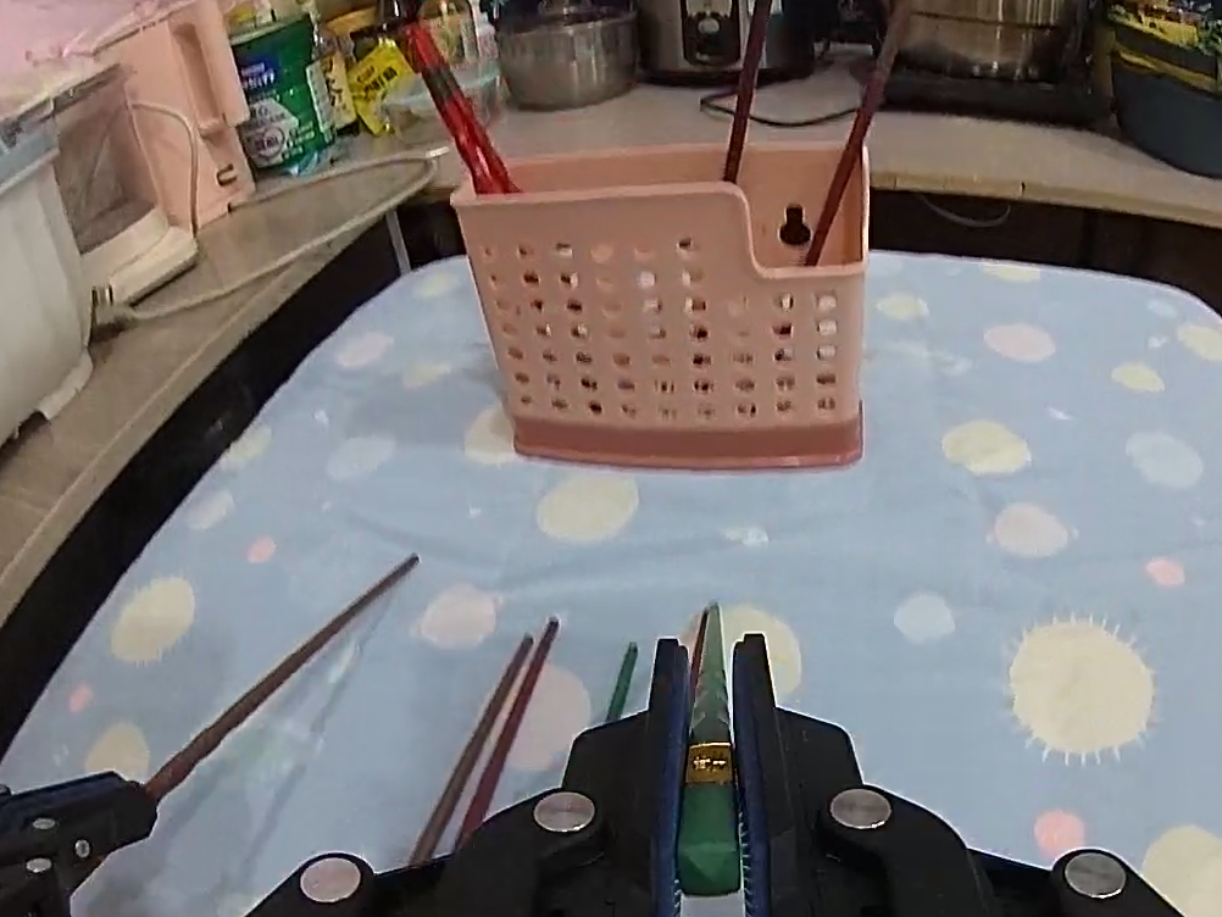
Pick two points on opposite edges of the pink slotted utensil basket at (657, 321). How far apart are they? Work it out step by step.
Real span ~ 15.9 cm
Edge pixels: (659, 149), (668, 467)
Span in the image = sqrt((668 - 659)**2 + (467 - 149)**2) = 318 px
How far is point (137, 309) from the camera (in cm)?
49.6
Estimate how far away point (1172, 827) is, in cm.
21.3
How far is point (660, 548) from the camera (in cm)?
34.1
